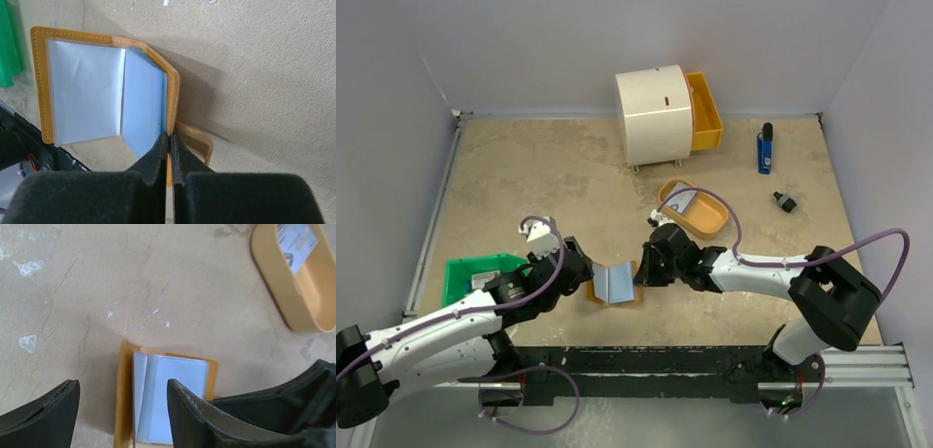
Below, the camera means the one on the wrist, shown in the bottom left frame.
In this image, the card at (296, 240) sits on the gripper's right.
